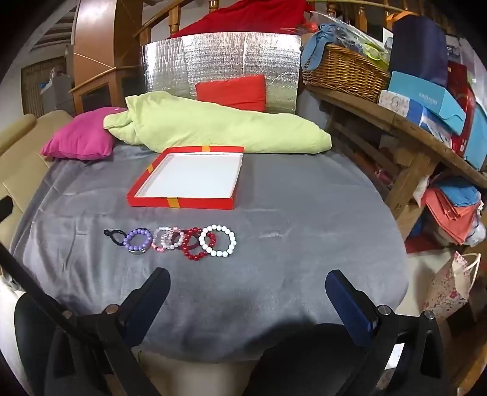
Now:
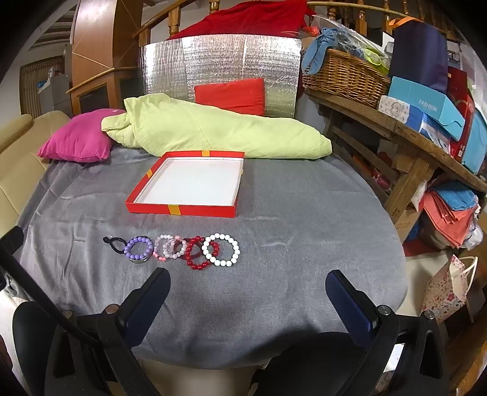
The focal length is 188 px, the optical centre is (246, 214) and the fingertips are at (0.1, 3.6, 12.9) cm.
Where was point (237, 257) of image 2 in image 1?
[234, 247]
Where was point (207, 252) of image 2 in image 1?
[204, 242]
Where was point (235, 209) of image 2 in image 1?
[232, 201]
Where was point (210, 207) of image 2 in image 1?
[208, 199]
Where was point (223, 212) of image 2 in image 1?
[221, 204]
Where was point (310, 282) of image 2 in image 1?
[307, 274]
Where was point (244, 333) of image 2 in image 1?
[239, 324]
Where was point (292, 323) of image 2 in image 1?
[288, 315]
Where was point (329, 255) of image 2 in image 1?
[328, 247]
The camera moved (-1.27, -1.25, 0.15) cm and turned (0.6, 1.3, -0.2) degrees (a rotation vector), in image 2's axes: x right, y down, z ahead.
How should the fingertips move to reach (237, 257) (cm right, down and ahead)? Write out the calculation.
In image 1: (234, 247)
Lens distortion: small
Without the rotation = (234, 247) rotated by (-0.6, -1.3, 0.2) degrees = (230, 249)
Disparity in y = 249 - 257 = -8 px, too small to triangulate
Estimated depth: about 31.1 cm
Right of the camera = (x - centre x) * depth / focal length = (237 - 246) * 31.1 / 188 = -1.5 cm
Down from the camera = (y - centre y) * depth / focal length = (257 - 214) * 31.1 / 188 = 7.1 cm
From the fingertips = (right, down, depth) - fingertips = (-1.5, 7.1, 31.1) - (0.1, 3.6, 12.9) = (-1.6, 3.5, 18.2) cm
Would closing now pinch that exact spot? no
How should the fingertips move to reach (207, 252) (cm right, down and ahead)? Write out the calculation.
In image 1: (204, 242)
Lens distortion: small
Without the rotation = (204, 242) rotated by (-0.6, -1.3, 0.2) degrees = (199, 244)
Disparity in x = 199 - 207 = -8 px, too small to triangulate
Estimated depth: about 30.6 cm
Right of the camera: about -6.6 cm
Down from the camera: about 6.3 cm
From the fingertips = (right, down, depth) - fingertips = (-6.6, 6.3, 30.6) - (0.1, 3.6, 12.9) = (-6.7, 2.7, 17.7) cm
Would closing now pinch that exact spot? no
